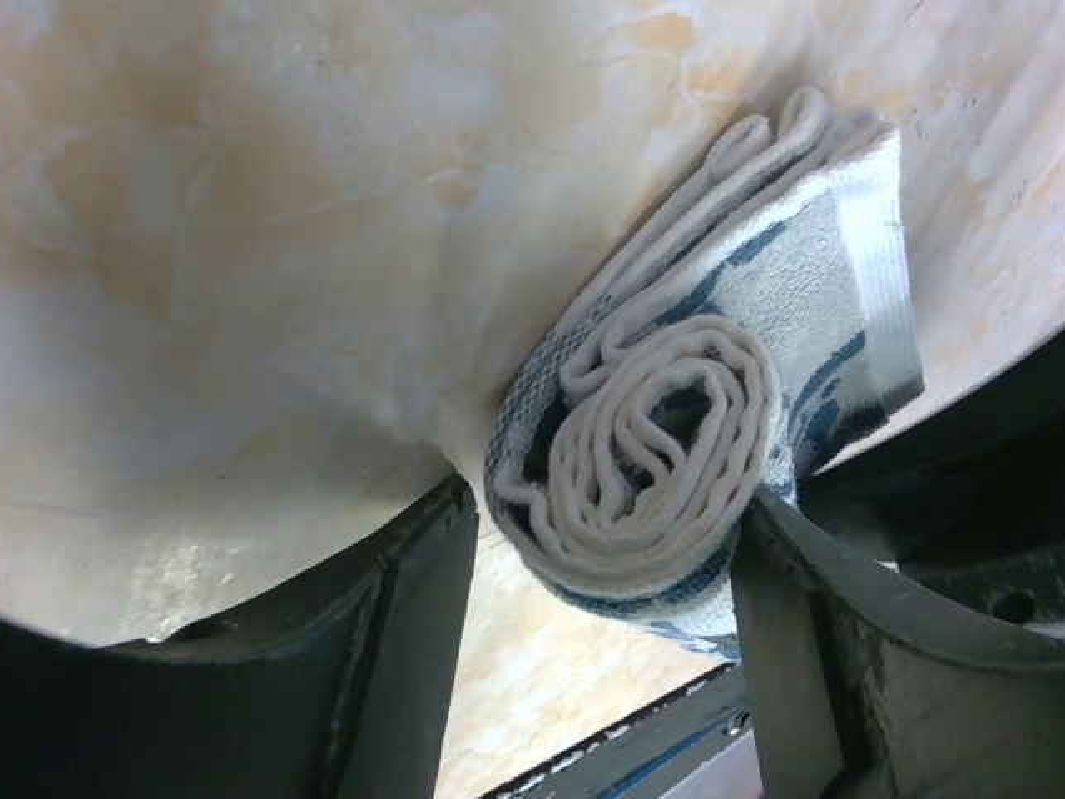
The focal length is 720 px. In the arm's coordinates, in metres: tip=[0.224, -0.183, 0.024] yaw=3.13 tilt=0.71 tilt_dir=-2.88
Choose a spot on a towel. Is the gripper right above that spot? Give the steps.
Towel: at (723, 358)
Spot straight below the gripper: (540, 443)
Offset right in the picture: about 0.023 m
Offset up in the picture: about 0.029 m
Picture right, in the arm's axes = (cos(yaw), sin(yaw)) = (cos(3.13), sin(3.13)) = (-1.000, 0.012)
Picture up, in the arm's axes = (-sin(yaw), cos(yaw)) = (-0.012, -1.000)
Move = offset right * picture right + offset up * picture up = 0.023 * (-1.000, 0.012) + 0.029 * (-0.012, -1.000) = (-0.023, -0.029) m
Goal = tip + move = (0.224, -0.183) + (-0.023, -0.029) = (0.201, -0.212) m
Distance to move = sqrt((-0.023)^2 + (-0.029)^2) = 0.037 m
Lined up (within 0.02 m)? 0.037 >= 0.02, so no
